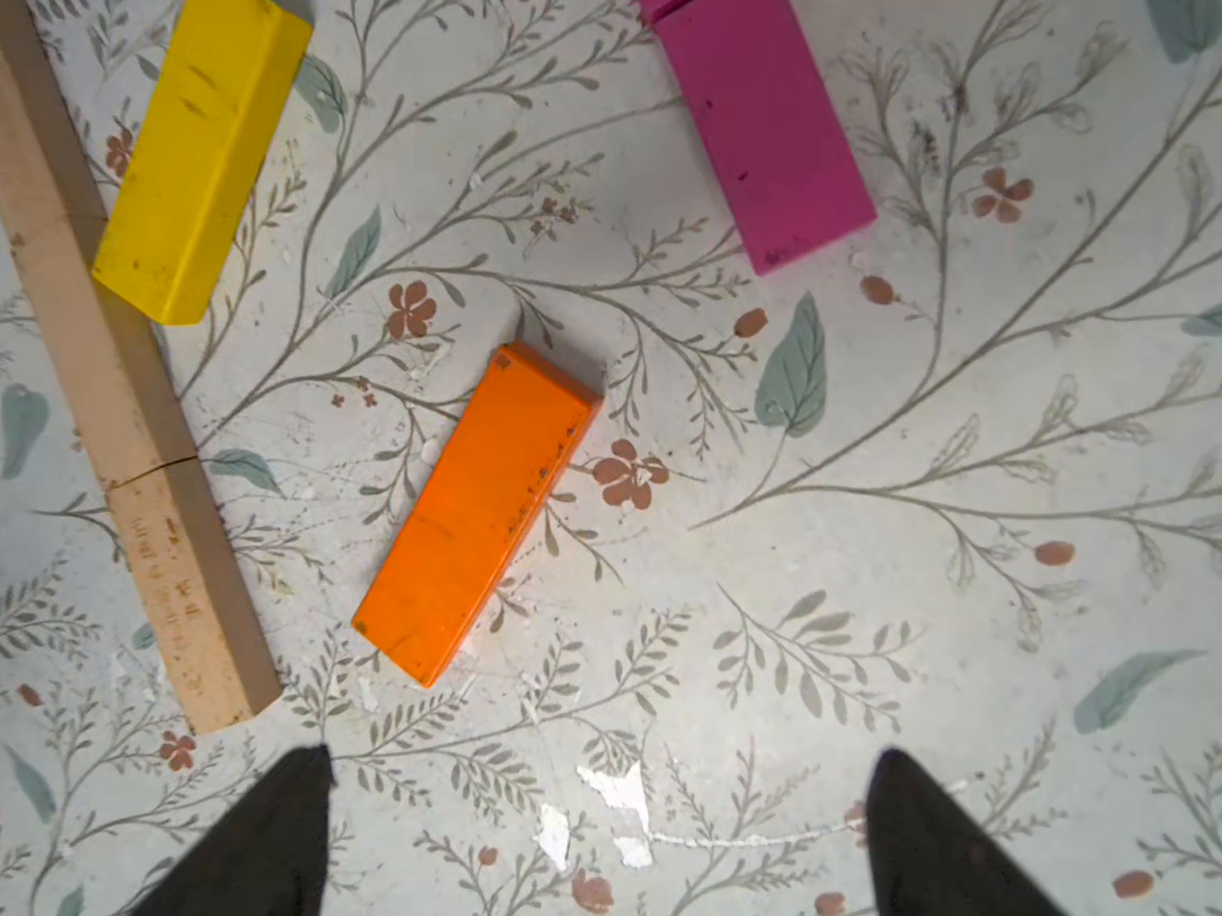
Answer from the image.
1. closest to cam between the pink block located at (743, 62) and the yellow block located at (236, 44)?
the pink block
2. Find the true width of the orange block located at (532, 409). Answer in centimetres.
roughly 3.0 cm
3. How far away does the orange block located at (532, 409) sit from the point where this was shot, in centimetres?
roughly 18.4 cm
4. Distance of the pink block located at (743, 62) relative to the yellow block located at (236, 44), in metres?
roughly 0.136 m
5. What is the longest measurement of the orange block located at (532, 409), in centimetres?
roughly 9.2 cm
